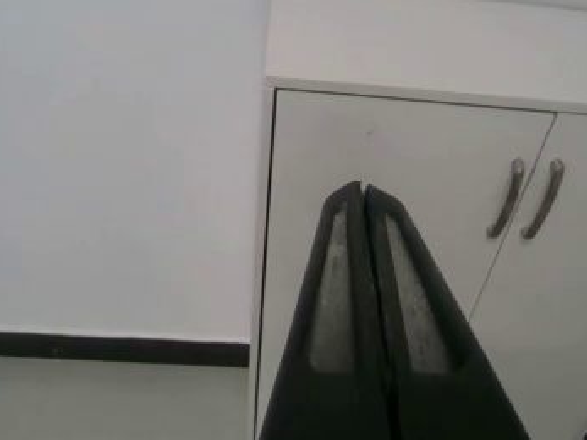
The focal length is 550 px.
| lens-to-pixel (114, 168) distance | 945mm |
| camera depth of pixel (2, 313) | 1169mm |
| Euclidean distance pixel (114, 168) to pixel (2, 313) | 471mm |
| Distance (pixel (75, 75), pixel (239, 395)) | 726mm |
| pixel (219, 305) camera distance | 1160mm |
